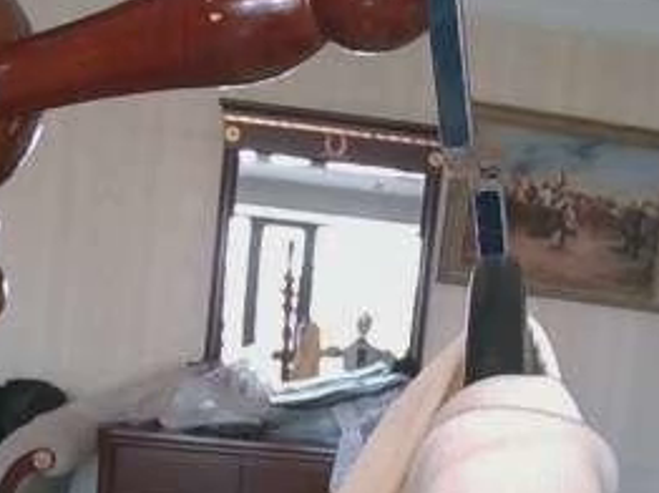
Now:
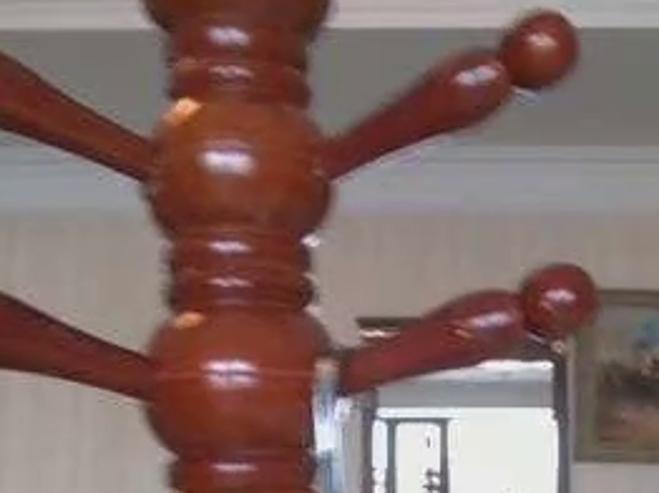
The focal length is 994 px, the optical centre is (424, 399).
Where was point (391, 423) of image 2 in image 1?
[256, 223]
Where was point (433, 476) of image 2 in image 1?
[292, 281]
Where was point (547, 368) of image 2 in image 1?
[419, 181]
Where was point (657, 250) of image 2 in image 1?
[551, 68]
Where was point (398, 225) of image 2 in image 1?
hidden
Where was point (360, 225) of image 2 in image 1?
out of view
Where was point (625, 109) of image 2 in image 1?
out of view
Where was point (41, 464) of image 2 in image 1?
out of view
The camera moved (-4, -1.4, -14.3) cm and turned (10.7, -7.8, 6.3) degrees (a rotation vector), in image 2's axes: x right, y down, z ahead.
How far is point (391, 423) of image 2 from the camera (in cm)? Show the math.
In image 1: (256, 223)
Lens distortion: small
With the camera's turn undone = (256, 223) rotated by (-10.7, 7.8, -6.3) degrees = (387, 423)
Shift in x = 387 - 391 = -4 px, too small to triangulate
Depth by eye ≈ 341.0 cm
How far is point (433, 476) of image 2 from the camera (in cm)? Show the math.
In image 1: (292, 281)
Lens distortion: small
With the camera's turn undone = (292, 281) rotated by (-10.7, 7.8, -6.3) degrees = (427, 475)
Shift in x = 427 - 433 = -6 px, too small to triangulate
Depth by eye ≈ 341.5 cm
